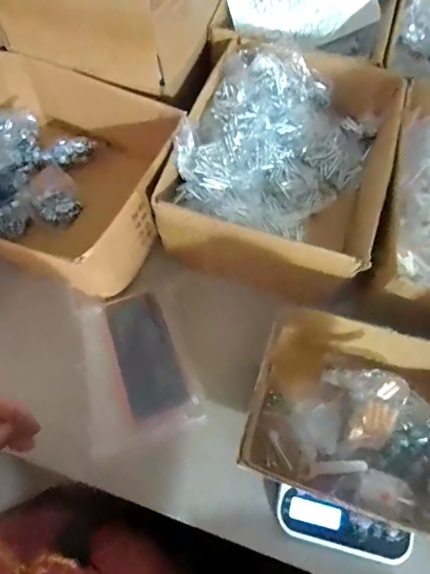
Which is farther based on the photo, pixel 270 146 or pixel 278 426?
pixel 270 146

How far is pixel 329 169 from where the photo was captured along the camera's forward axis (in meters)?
0.634

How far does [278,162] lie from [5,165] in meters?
0.391

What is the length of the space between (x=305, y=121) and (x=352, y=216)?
0.514 feet

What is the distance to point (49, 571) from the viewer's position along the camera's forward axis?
10.90 inches

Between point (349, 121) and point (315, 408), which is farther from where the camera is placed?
point (349, 121)

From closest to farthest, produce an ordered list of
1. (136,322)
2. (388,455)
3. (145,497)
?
(388,455), (145,497), (136,322)

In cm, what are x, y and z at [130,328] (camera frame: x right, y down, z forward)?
(-11.4, 5.6, 56.4)

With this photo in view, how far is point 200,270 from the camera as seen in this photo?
573mm

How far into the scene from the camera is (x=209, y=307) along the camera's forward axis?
22.88 inches

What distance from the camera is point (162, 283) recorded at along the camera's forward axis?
0.585 m

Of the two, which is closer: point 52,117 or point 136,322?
point 136,322

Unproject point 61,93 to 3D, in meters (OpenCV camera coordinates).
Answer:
(-0.249, -0.313, 0.680)

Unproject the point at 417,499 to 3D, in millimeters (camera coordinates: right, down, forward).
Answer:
(207, 217, 430)

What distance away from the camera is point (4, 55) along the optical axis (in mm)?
621

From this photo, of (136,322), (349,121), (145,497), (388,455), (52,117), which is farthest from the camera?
(52,117)

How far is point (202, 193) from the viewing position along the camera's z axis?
525mm

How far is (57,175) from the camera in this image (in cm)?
64.2

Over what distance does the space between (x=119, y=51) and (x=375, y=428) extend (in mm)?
601

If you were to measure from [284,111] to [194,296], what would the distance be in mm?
293

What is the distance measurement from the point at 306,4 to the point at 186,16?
9.59 inches

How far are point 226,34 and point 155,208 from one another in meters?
0.328

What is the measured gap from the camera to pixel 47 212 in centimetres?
61.4
